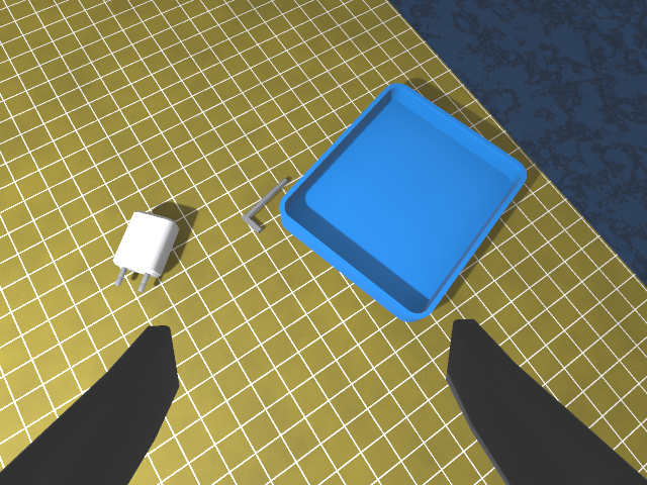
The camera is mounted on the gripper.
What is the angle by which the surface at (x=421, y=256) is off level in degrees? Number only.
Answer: 0
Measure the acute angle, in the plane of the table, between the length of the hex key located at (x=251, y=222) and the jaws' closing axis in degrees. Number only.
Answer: 47
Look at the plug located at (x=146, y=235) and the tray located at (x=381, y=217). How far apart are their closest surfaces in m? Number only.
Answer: 0.086
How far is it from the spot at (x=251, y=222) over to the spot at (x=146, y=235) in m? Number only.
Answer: 0.084
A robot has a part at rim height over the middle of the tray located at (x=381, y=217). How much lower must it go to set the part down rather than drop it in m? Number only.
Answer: 0.020
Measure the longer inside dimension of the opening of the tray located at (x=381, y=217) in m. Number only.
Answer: 0.167
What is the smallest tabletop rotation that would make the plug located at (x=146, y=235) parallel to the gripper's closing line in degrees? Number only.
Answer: 74
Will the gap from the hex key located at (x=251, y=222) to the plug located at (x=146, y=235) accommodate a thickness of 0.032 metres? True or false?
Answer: True
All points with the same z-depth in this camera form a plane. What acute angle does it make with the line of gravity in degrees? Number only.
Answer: 72
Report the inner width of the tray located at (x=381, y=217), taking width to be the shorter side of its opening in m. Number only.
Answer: 0.143
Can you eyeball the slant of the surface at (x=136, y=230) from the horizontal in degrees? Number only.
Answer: 1
